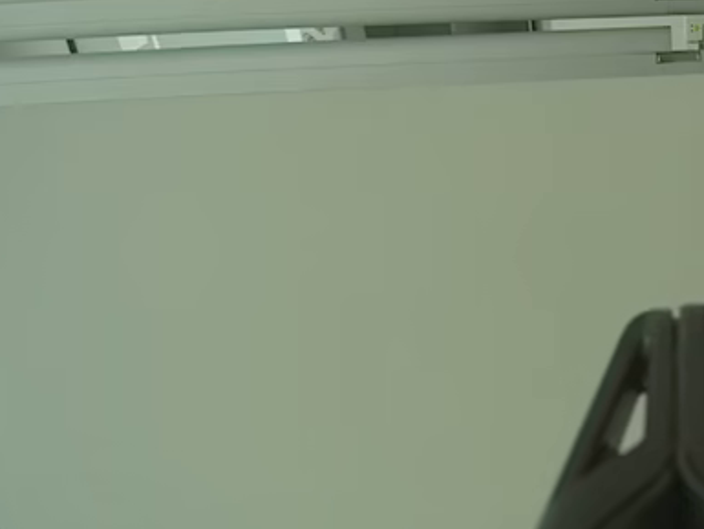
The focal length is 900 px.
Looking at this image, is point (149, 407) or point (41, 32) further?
point (149, 407)

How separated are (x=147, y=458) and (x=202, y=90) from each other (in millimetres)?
346

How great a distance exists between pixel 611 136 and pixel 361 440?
339mm

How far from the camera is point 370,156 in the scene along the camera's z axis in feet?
2.084

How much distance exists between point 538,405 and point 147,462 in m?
0.335

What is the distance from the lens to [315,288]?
0.703m

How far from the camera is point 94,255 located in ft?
2.401

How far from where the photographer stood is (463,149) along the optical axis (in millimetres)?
618

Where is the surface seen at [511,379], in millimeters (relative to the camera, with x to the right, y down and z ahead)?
(123, 91, 710)

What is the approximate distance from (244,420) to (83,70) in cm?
29.8

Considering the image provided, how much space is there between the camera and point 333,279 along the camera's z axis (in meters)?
0.694

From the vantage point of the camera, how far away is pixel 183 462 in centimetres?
83.2

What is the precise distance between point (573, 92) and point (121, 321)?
388mm

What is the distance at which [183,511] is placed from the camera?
2.841 feet

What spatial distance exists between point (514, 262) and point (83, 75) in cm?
30.2

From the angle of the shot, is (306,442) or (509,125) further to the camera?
(306,442)

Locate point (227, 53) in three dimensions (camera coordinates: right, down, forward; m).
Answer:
(-0.074, -0.134, 0.622)

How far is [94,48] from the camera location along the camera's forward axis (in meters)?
0.644

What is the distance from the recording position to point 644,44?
0.548 meters

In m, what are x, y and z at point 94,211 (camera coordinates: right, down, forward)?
(-0.170, -0.038, 0.712)

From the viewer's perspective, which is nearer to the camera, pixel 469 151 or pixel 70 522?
pixel 469 151
